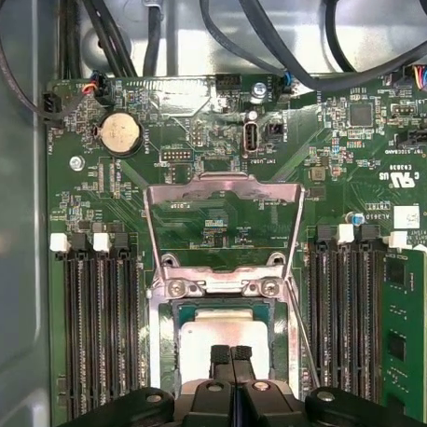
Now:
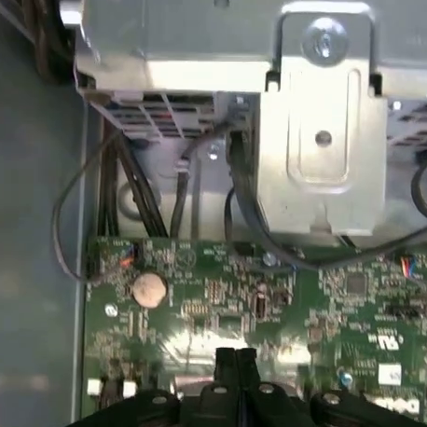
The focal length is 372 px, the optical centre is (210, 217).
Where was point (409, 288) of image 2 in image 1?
[423, 115]
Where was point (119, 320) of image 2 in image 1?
[87, 174]
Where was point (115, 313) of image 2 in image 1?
[81, 167]
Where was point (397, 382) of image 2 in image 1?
[416, 225]
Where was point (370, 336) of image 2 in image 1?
[381, 173]
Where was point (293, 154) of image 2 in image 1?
out of view
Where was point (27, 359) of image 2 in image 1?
out of view
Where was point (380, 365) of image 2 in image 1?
[395, 207]
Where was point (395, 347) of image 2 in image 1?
[411, 184]
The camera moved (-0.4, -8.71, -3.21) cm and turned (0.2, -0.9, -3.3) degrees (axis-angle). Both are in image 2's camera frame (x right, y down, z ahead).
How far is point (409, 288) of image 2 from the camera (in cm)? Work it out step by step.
Same point in image 1: (423, 115)
Lens distortion: small
Without the rotation = (423, 115) rotated by (-0.2, 0.9, 3.3) degrees = (436, 128)
Parallax in y = 128 - 288 = -160 px
Pixels from centre = 128 - 217 = -89 px
Depth = (focal length * move down - pixels from centre * move ahead) / parallax = (372 * (-8.71) - (-89) * (-3.21)) / (-160) = (-3240.12 - 285.69) / (-160) = -3525.81 / (-160) = 22.0 cm
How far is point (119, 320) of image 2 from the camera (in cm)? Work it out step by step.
Same point in image 1: (87, 174)
Lens distortion: small
Without the rotation = (87, 174) rotated by (-0.2, 0.9, 3.3) degrees = (96, 169)
Parallax in y = 169 - 320 = -151 px
Pixels from centre = 169 - 217 = -48 px
Depth = (focal length * move down - pixels from centre * move ahead) / parallax = (372 * (-8.71) - (-48) * (-3.21)) / (-151) = (-3240.12 - 154.08) / (-151) = -3394.2 / (-151) = 22.5 cm
